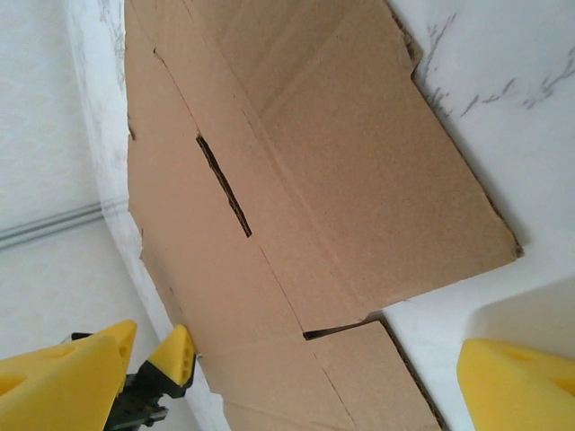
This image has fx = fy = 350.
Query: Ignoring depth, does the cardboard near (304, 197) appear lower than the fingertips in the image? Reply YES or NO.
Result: NO.
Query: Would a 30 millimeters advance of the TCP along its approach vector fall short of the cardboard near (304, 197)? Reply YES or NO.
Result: YES
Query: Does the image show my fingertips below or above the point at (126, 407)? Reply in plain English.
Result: In the image, the fingertips are above the point at (126, 407).
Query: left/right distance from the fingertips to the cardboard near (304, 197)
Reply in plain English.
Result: The lateral move that lines the hand up with the cardboard near (304, 197) is 5 millimeters right.
